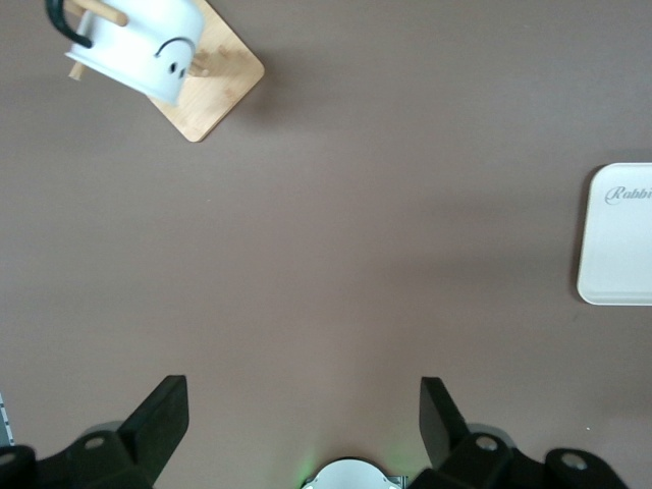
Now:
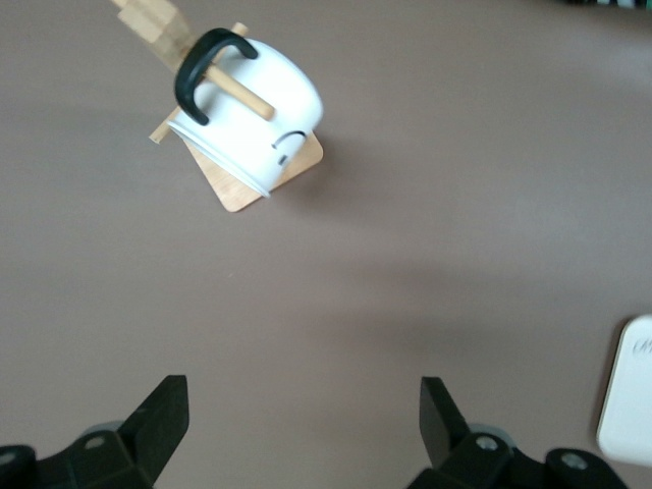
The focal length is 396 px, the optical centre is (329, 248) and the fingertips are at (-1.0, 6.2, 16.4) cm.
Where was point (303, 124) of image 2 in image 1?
[182, 29]
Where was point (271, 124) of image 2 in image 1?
[144, 34]
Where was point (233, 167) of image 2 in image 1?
[135, 85]
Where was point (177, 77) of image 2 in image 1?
[44, 7]
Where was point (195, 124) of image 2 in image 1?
[84, 50]
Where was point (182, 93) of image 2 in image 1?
[55, 21]
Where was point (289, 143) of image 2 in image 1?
[172, 50]
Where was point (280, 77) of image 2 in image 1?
out of view
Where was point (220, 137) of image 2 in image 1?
[109, 56]
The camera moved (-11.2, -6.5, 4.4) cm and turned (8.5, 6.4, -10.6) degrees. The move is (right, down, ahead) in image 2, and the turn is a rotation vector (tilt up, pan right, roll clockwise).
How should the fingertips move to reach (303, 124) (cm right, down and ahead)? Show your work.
In image 1: (182, 29)
Lens distortion: small
Without the rotation = (182, 29) rotated by (-8.5, -6.4, 10.6) degrees = (180, 67)
Parallax in x = 180 − 303 = -123 px
Pixels from centre = 180 − 329 = -149 px
Depth = (focal length × move right − pixels from centre × move ahead) / parallax = (396 × (-11.2) − (-149) × 4.4) / (-123) = (-4435.2 − (-655.6)) / (-123) = -3779.6 / (-123) = 30.7 cm
Right of the camera = (x − centre x) × depth / focal length = (303 − 329) × 30.7 / 396 = -2.0 cm
Down from the camera = (y − centre y) × depth / focal length = (124 − 248) × 30.7 / 396 = -9.6 cm
From the fingertips = (right, down, depth) − fingertips = (-2.0, -9.6, 30.7) − (-1.0, 6.2, 16.4) = (-1.0, -15.8, 14.3) cm
Between the fingers? no
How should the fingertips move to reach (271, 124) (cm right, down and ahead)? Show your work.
In image 1: (144, 34)
Lens distortion: small
Without the rotation = (144, 34) rotated by (-8.5, -6.4, 10.6) degrees = (141, 63)
Parallax in x = 141 − 271 = -130 px
Pixels from centre = 141 − 329 = -188 px
Depth = (focal length × move right − pixels from centre × move ahead) / parallax = (396 × (-11.2) − (-188) × 4.4) / (-130) = (-4435.2 − (-827.2)) / (-130) = -3608 / (-130) = 27.8 cm
Right of the camera = (x − centre x) × depth / focal length = (271 − 329) × 27.8 / 396 = -4.1 cm
Down from the camera = (y − centre y) × depth / focal length = (124 − 248) × 27.8 / 396 = -8.7 cm
From the fingertips = (right, down, depth) − fingertips = (-4.1, -8.7, 27.8) − (-1.0, 6.2, 16.4) = (-3.1, -14.9, 11.4) cm
Between the fingers? no
